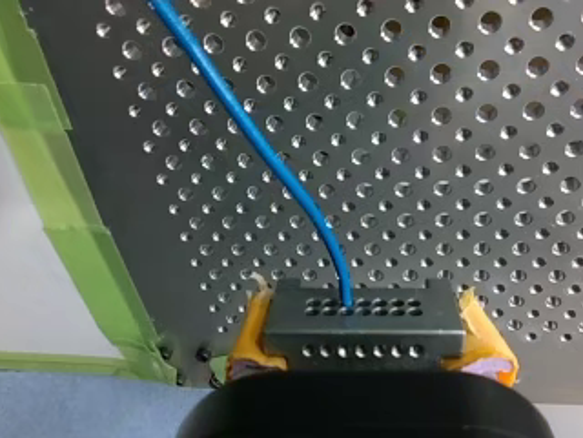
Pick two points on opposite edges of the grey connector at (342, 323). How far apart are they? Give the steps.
True size: about 4.0 cm
Opposite edges: (265, 323), (461, 325)
Apparent size = sqrt((461 - 265)^2 + (325 - 323)^2) = 196 px
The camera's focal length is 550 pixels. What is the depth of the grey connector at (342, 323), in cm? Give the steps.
Depth = focal length * true size / apparent size = 550 * 4.0 / 196 = 11.2 cm
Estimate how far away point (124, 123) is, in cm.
28.0
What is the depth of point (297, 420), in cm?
7.5
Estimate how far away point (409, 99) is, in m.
0.250
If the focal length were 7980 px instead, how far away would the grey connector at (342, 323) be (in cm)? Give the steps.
Depth = focal length * true size / apparent size = 7980 * 4.0 / 196 = 162.9 cm
